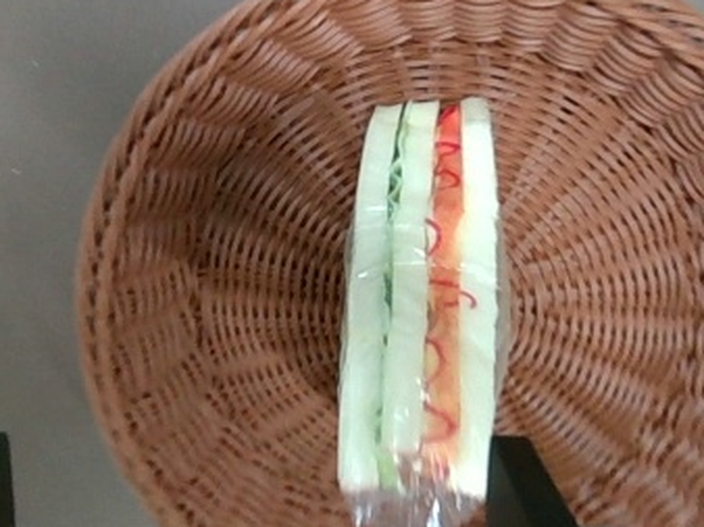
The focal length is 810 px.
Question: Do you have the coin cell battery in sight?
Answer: No.

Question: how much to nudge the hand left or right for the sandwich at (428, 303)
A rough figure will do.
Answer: Right 0.05 m.

